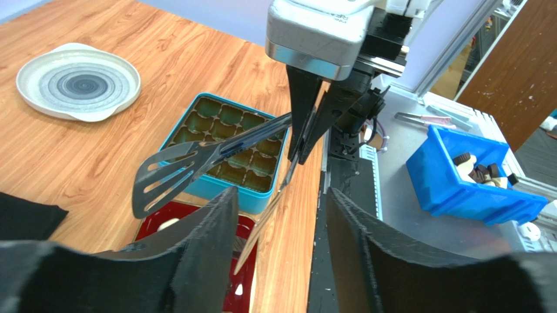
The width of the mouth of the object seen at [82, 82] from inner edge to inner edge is 7.1 in.
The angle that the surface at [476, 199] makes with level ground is 88°.
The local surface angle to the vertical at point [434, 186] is 1°.
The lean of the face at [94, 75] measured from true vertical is 89°.
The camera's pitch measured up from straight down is 43°.
